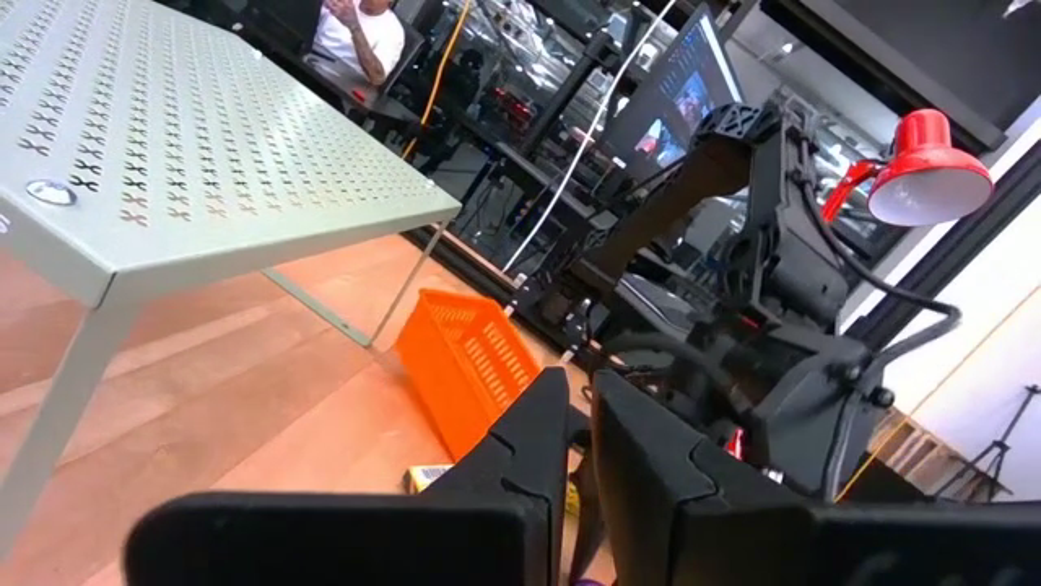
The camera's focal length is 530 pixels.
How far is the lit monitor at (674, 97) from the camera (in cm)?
133.6
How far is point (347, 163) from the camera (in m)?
0.324
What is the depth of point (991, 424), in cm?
296.6
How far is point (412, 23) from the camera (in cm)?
285.9
